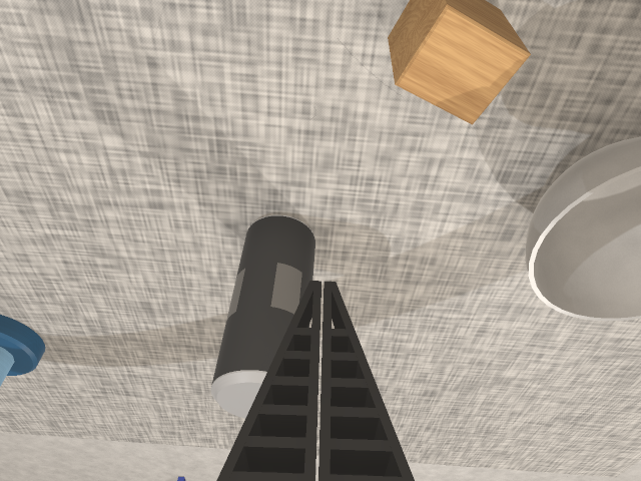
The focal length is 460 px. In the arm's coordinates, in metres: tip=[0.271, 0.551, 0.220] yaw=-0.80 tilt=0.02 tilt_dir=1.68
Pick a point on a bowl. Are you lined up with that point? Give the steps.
Bowl: at (591, 236)
Where the gripper would land: (334, 59)
Error right in the picture ≈ 0.188 m
Error up in the picture ≈ -0.119 m
Picture right, in the arm's axes = (cos(yaw), sin(yaw)) = (cos(-0.80), sin(-0.80)) = (0.697, -0.717)
Picture up, in the arm's axes = (-sin(yaw), cos(yaw)) = (0.717, 0.697)
Move = error right × picture right + error up × picture up = 0.188 × (0.697, -0.717) + (-0.119) × (0.717, 0.697) = (0.046, -0.218) m
New position = tip + move = (0.271, 0.551) + (0.046, -0.218) = (0.317, 0.333) m
Length of the move = √(0.046² + (-0.218)²) = 0.223 m
Lined up (within 0.02 m)? 0.223 ≥ 0.02, so no
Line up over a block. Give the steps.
Block: at (455, 54)
Where the gripper would land: (334, 59)
Error right in the picture ≈ 0.051 m
Error up in the picture ≈ 0.028 m
Picture right, in the arm's axes = (cos(yaw), sin(yaw)) = (cos(-0.80), sin(-0.80)) = (0.697, -0.717)
Picture up, in the arm's axes = (-sin(yaw), cos(yaw)) = (0.717, 0.697)
Move = error right × picture right + error up × picture up = 0.051 × (0.697, -0.717) + 0.028 × (0.717, 0.697) = (0.056, -0.017) m
New position = tip + move = (0.271, 0.551) + (0.056, -0.017) = (0.327, 0.534) m
Length of the move = √(0.056² + (-0.017)²) = 0.059 m
Already lined up (within 0.02 m)? 0.059 ≥ 0.02, so no
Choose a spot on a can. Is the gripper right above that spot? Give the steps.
Can: at (261, 307)
Where the gripper would land: (334, 59)
Error right in the picture ≈ -0.037 m
Error up in the picture ≈ -0.113 m
Picture right, in the arm's axes = (cos(yaw), sin(yaw)) = (cos(-0.80), sin(-0.80)) = (0.697, -0.717)
Picture up, in the arm's axes = (-sin(yaw), cos(yaw)) = (0.717, 0.697)
Move = error right × picture right + error up × picture up = -0.037 × (0.697, -0.717) + (-0.113) × (0.717, 0.697) = (-0.107, -0.052) m
New position = tip + move = (0.271, 0.551) + (-0.107, -0.052) = (0.164, 0.499) m
Length of the move = √((-0.107)² + (-0.052)²) = 0.119 m
Lined up (within 0.02 m)? 0.119 ≥ 0.02, so no
